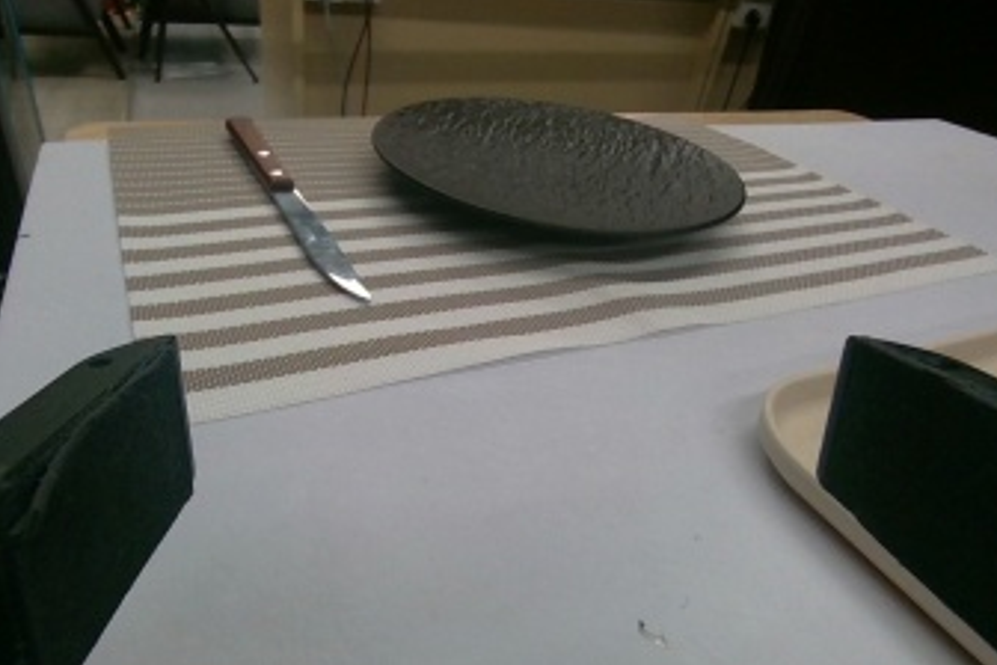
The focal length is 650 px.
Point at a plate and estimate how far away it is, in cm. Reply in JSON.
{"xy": [559, 164], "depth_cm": 39.2}
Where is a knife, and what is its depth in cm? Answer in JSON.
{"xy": [298, 203], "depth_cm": 31.7}
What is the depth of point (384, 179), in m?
0.37
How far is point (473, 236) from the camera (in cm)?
31.8
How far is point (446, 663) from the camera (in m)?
0.14
